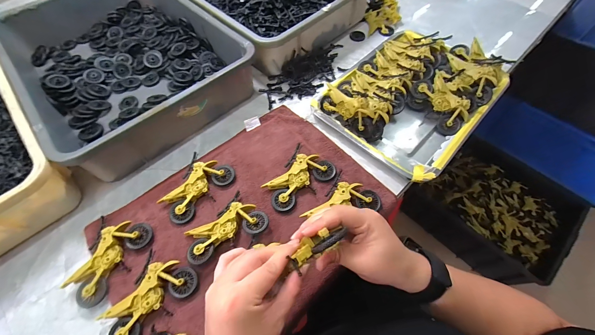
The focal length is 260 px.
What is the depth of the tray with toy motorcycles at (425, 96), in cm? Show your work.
Endpoints: (475, 38), (380, 160)
Real size ≈ 30.2 cm
Apparent size = √((475 - 380)² + (160 - 38)²) = 155 px
Distance = focal length · real size / apparent size = 260 · 30.2 / 155 = 50.7 cm
